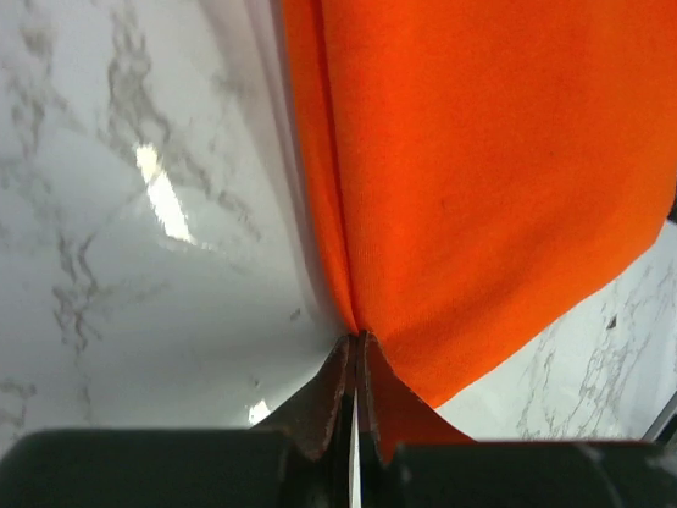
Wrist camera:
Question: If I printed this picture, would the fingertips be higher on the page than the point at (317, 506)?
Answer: yes

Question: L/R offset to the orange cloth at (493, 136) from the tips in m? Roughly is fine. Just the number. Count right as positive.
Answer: 0.05

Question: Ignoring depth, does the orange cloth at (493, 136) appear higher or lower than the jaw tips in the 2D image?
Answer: higher

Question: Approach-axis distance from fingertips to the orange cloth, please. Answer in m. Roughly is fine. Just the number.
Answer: 0.06

